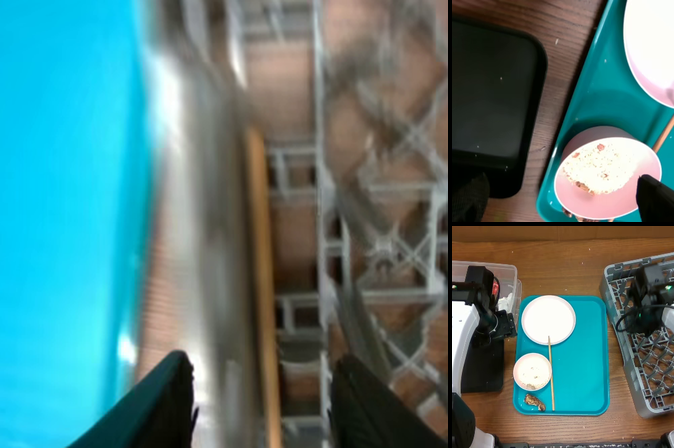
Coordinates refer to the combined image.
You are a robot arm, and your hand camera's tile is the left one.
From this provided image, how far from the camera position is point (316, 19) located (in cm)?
18.3

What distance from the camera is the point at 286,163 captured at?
7.94 inches

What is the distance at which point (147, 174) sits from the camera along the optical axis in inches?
8.68

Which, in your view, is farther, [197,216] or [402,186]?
[197,216]

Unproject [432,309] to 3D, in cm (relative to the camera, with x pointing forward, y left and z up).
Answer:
(21.4, -10.6, -4.4)

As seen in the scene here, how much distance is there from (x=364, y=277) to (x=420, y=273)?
0.089 ft

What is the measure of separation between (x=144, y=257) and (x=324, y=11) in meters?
0.148

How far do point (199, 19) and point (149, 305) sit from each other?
14.7cm

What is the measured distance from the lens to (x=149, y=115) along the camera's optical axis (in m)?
0.214

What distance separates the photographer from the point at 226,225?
8.68 inches

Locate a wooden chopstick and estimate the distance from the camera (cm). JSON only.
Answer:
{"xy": [260, 245], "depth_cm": 20.7}

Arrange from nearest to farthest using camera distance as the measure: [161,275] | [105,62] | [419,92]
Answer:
[419,92] → [105,62] → [161,275]

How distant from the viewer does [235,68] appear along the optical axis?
19.4 centimetres

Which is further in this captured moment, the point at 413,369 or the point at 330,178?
the point at 413,369

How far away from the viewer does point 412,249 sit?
0.676ft

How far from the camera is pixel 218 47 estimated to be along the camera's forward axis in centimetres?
19.2

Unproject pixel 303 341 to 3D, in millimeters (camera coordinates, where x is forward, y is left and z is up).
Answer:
(224, -41, -60)

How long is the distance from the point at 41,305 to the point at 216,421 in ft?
0.393
